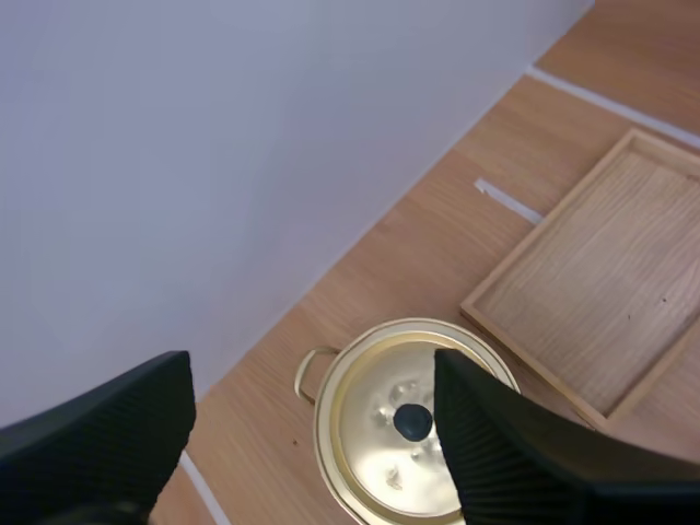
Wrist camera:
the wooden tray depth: 34 cm
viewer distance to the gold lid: 28 cm
